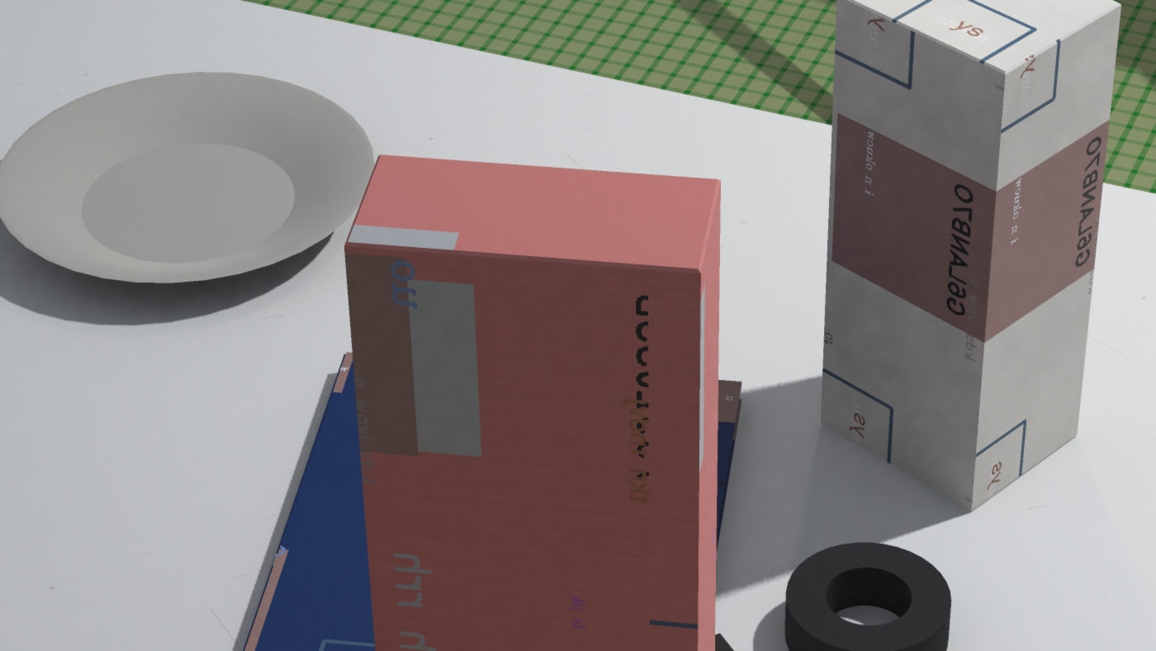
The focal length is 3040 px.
**I'd like the distance from the camera to the box at (x=964, y=230).**
1.12 m.

**What's the camera depth reading for the plate at (x=184, y=177)?**
1.38 m.

**how far past the surface at (x=575, y=279) is the surface at (x=297, y=550), depth-wise**
0.43 m.

**Tell me which of the surface at (x=491, y=159) and the surface at (x=886, y=444) sits nearer to the lens.**
The surface at (x=886, y=444).

**The surface at (x=257, y=215) is how far from the camera?**
1.36 m.

**How far away does the surface at (x=913, y=581) sit from the point where this was shot?**
1.13 m.

